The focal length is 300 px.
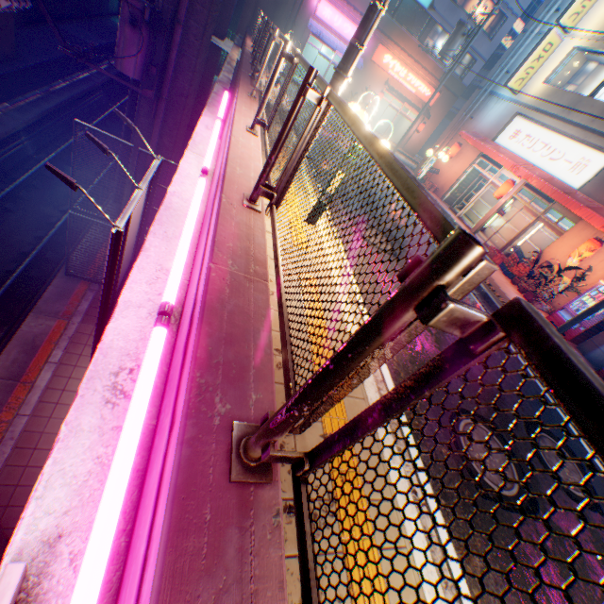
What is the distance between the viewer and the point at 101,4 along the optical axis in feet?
95.8

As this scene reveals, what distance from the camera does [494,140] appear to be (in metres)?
16.7

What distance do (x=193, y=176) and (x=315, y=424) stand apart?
3957 mm

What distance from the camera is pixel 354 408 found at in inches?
133

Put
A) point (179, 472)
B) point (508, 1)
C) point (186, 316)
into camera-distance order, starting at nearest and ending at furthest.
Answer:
point (179, 472) < point (186, 316) < point (508, 1)

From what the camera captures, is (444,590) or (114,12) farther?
(114,12)

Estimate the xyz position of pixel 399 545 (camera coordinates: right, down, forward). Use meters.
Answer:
(0.83, 2.07, 2.57)

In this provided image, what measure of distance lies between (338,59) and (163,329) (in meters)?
33.4

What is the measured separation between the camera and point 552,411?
6.50 meters

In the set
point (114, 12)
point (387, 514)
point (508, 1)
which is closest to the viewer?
point (387, 514)

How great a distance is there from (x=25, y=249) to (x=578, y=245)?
20.4m

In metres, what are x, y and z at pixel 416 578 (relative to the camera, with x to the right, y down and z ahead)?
(0.93, 2.25, 2.46)

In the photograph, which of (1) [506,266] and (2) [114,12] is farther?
(2) [114,12]

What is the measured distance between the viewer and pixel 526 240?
14828mm

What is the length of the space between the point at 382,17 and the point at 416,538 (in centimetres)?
3138

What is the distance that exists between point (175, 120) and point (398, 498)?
40.3 ft

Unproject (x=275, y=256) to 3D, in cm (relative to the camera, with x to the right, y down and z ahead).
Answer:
(-22, -38, 252)

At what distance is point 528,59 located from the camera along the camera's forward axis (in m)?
15.0

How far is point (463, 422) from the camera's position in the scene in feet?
15.1

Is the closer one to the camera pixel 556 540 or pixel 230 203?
pixel 230 203

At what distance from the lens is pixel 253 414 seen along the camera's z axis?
158cm

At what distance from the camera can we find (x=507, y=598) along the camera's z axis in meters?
2.98

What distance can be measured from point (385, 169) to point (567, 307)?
12.9m
